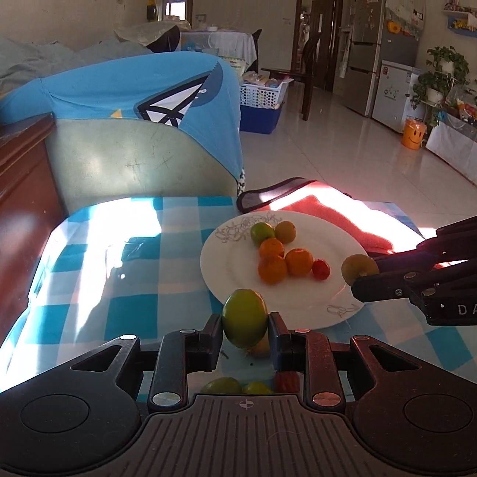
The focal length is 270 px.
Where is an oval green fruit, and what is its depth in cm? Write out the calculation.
Location: (244, 317)
Edge pixels: (245, 288), (245, 348)
Size in pixels = 348 - 288 = 60 px
True size: about 3.2 cm
Distance from the camera = focal length * true size / size in pixels = 270 * 3.2 / 60 = 14.4 cm
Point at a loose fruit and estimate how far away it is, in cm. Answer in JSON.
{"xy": [222, 385], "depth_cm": 19.2}
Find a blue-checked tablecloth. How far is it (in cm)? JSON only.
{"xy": [107, 293], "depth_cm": 27.9}
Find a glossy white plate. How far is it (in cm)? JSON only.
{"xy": [232, 264], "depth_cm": 31.6}
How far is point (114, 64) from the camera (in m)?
0.289
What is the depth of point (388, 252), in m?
0.337
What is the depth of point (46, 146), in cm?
32.0
